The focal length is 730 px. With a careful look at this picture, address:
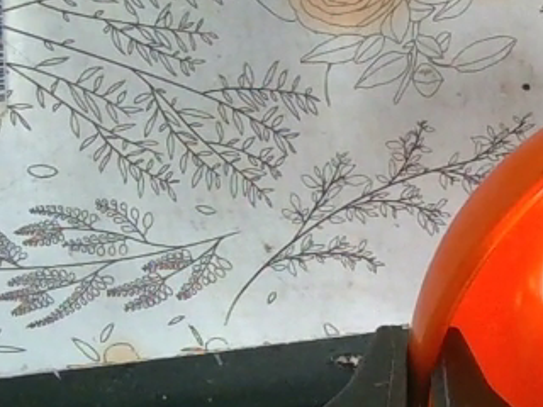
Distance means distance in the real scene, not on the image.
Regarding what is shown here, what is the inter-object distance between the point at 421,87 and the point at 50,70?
0.106 m

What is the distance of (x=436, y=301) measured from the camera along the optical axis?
11.4cm

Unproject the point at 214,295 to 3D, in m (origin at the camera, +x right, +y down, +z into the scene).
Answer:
(-0.016, 0.029, 0.234)

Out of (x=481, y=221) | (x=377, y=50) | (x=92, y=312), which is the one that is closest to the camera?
(x=481, y=221)

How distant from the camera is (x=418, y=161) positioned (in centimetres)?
22.2

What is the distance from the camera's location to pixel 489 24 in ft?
0.697

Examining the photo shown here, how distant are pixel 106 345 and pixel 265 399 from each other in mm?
53

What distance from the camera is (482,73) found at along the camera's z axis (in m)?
0.215

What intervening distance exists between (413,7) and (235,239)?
0.088 metres

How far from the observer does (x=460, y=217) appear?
0.400ft

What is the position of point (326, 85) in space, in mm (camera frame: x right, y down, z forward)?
(17, -35, 220)

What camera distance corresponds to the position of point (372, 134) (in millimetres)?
221

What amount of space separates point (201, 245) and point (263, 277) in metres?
0.021

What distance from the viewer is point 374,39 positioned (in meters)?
0.217

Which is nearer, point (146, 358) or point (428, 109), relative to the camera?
point (428, 109)

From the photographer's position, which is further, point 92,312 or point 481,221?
point 92,312

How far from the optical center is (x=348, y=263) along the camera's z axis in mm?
229

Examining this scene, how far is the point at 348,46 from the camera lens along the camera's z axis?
0.217 m

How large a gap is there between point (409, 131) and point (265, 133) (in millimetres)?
43

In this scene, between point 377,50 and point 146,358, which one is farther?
point 146,358

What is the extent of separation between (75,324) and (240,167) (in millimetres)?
70

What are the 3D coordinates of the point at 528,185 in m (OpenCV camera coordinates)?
(0.039, -0.003, 0.108)

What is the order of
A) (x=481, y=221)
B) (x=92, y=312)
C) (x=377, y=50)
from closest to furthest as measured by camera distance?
(x=481, y=221)
(x=377, y=50)
(x=92, y=312)
